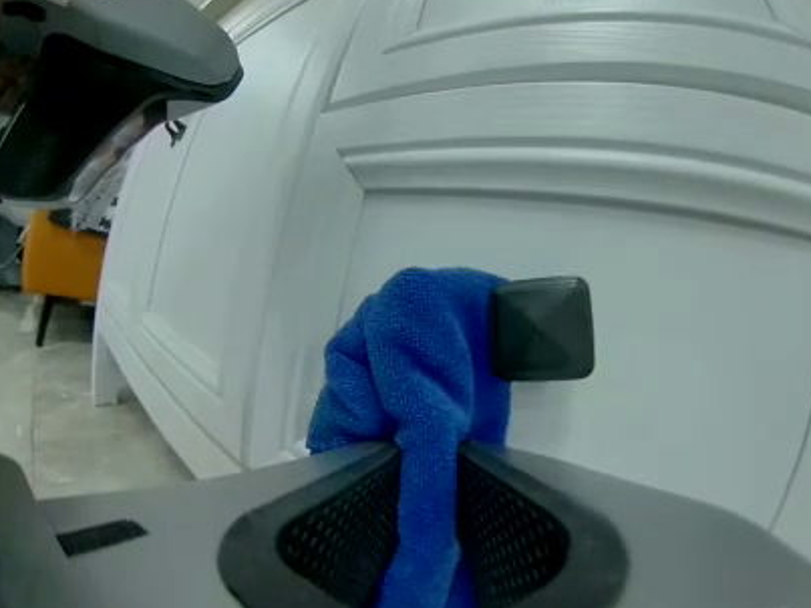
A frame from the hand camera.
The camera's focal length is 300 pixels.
How wide is the dark square knob at pixel <546, 329> from the gripper's point of view (centimeters)? No need to be exact. Answer: 3 centimetres
Please report the distance between the lens and the dark square knob at pixel <546, 329>. Report lengths in centimeters. No need to be exact. Answer: 8 centimetres
